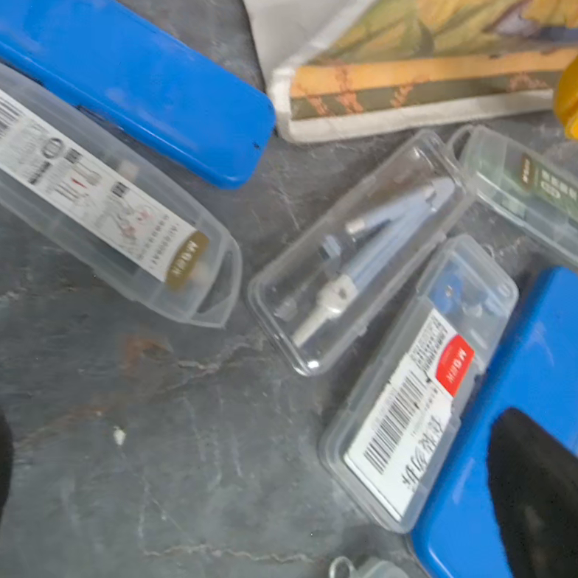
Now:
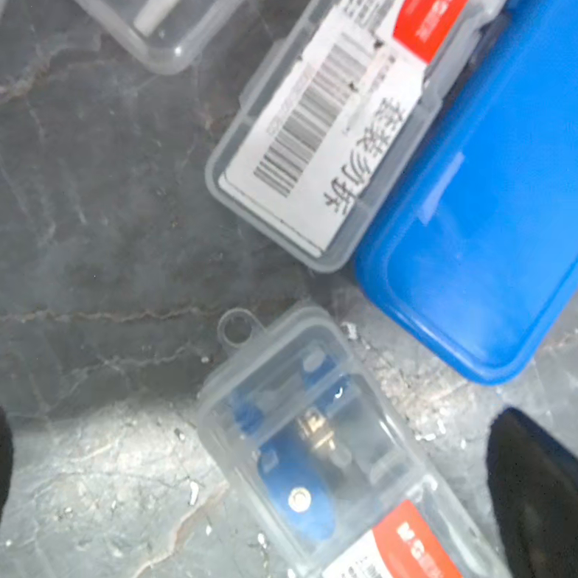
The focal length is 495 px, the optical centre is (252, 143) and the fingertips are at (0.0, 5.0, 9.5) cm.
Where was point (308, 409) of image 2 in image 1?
out of view
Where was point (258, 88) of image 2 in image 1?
[364, 397]
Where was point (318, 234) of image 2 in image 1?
[399, 504]
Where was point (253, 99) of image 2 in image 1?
[361, 404]
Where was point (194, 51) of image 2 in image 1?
[328, 365]
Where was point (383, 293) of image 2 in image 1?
[430, 556]
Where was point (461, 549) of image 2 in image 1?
out of view
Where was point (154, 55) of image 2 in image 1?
[302, 364]
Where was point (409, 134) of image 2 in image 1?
[445, 440]
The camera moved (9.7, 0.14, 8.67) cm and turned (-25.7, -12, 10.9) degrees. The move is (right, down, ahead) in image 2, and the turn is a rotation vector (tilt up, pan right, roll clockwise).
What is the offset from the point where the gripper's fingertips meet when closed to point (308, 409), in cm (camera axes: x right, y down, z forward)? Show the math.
Same point in image 1: out of view, so can't triangulate
Estimated depth ≈ 11.8 cm
Right of the camera ≈ 1.3 cm
Down from the camera ≈ 5.9 cm
From the fingertips = (right, down, depth) − fingertips = (1.3, 5.9, 11.8) − (0.0, 5.0, 9.5) = (1.3, 0.9, 2.3) cm
Would the fingertips close on that exact spot? no
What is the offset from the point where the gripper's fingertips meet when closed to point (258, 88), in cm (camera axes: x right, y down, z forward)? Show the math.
Same point in image 1: (364, 397)
Lens distortion: small
With the camera's turn undone = (364, 397) rotated by (25.7, 12, -10.9) degrees = (487, 131)
Shift in x = 487 − 258 = 229 px
Pixels from centre = 487 − 252 = 235 px
Depth = (focal length × move right − pixels from centre × move ahead) ÷ shift = (495 × 9.7 − 235 × 8.67) ÷ 229 = (4801.5 − 2037.45) ÷ 229 = 2764.05 ÷ 229 = 12.1 cm
Right of the camera = (x − centre x) × depth ÷ focal length = (258 − 252) × 12.1 ÷ 495 = 0.1 cm
Down from the camera = (y − centre y) × depth ÷ focal length = (88 − 143) × 12.1 ÷ 495 = -1.3 cm
From the fingertips = (right, down, depth) − fingertips = (0.1, -1.3, 12.1) − (0.0, 5.0, 9.5) = (0.1, -6.3, 2.6) cm
Would the fingertips close on that exact spot? no
